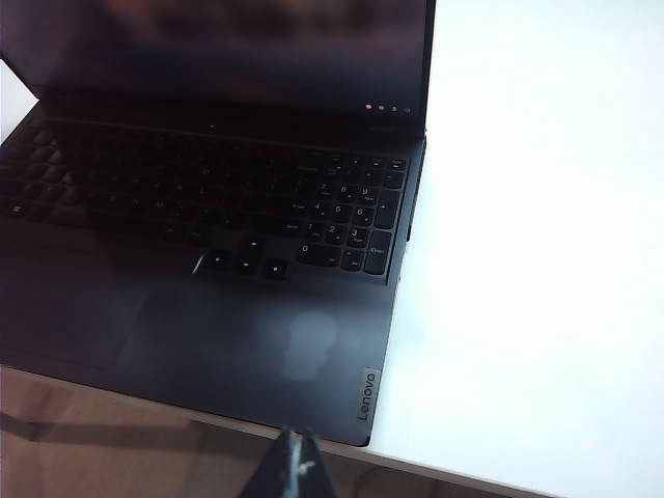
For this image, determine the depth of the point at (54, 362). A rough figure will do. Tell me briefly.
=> 29 centimeters from the camera.
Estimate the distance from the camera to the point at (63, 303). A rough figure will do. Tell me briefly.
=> Looks like 32 centimeters.
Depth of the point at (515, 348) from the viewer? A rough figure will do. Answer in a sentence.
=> The point at (515, 348) sits about 29 centimeters away.
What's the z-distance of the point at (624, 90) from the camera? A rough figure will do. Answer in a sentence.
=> Its depth is about 41 centimeters.
